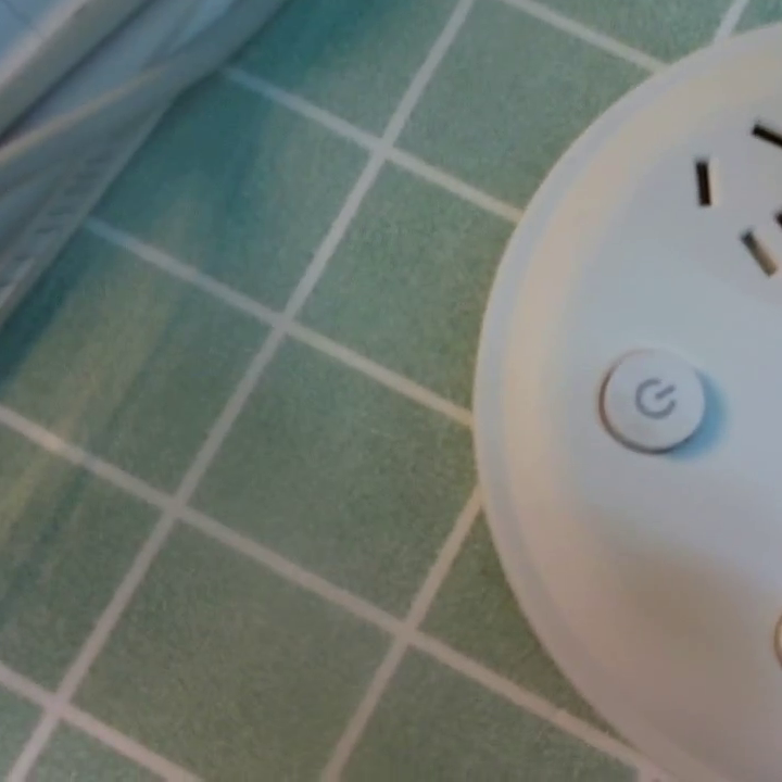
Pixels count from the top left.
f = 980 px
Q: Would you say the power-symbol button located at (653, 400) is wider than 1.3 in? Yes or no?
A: No
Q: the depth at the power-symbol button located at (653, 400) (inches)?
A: 5.6
